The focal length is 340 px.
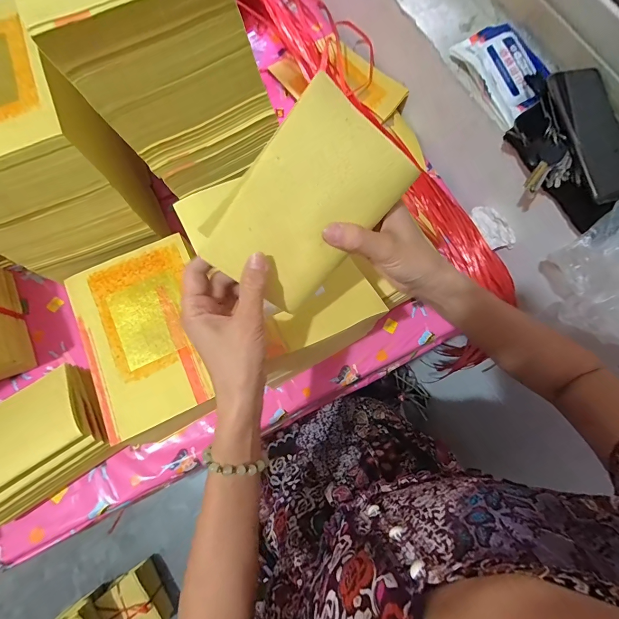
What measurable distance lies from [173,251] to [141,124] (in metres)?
0.161

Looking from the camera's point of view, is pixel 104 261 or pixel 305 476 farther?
pixel 305 476

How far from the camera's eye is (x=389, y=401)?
1043 millimetres

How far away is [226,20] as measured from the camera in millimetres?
311

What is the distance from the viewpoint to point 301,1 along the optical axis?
0.703 meters

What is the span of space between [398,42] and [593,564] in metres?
0.710

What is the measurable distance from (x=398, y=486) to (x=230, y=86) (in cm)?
46.3

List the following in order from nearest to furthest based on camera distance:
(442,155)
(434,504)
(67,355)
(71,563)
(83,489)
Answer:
(434,504)
(83,489)
(67,355)
(442,155)
(71,563)

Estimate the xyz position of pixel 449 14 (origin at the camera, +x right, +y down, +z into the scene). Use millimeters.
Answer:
(216, -455, 524)

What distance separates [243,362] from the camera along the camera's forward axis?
0.260 meters

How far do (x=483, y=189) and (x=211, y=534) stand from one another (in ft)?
1.891

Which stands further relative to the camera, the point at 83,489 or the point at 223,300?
the point at 83,489

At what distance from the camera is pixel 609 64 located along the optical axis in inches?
16.42

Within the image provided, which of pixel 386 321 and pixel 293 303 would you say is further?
pixel 386 321

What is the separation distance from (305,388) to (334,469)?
0.480ft

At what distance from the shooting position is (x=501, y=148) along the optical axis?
0.478 metres

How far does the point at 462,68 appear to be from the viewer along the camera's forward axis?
1.605 feet

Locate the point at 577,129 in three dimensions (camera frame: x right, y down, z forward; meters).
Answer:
(0.367, -0.246, 0.466)

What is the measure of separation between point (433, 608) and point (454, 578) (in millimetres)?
25

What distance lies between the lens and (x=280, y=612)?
0.346 meters

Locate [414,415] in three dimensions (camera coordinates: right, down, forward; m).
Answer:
(0.334, 0.337, 1.084)

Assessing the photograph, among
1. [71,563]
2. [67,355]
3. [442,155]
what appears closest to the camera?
[67,355]

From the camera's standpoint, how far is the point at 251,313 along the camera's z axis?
265mm
